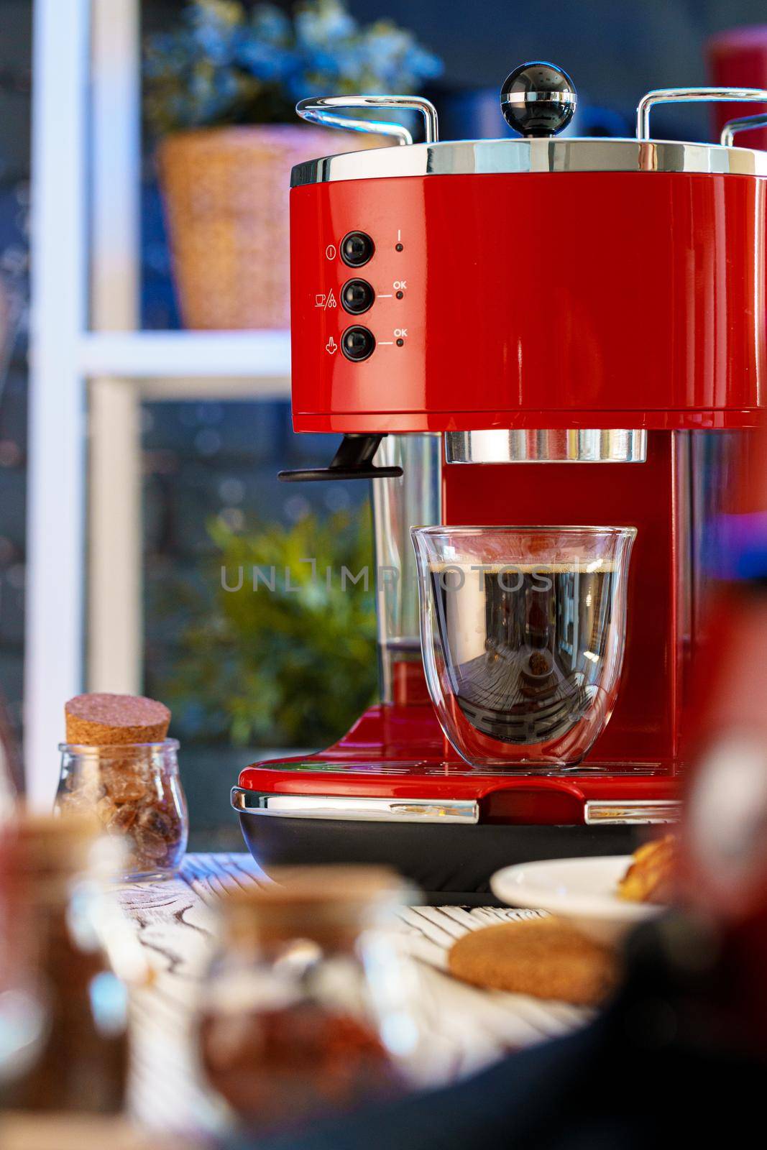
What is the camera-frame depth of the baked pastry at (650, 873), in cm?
104.8
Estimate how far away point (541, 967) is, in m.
1.033
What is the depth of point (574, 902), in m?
1.057
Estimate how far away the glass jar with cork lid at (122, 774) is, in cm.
120.7
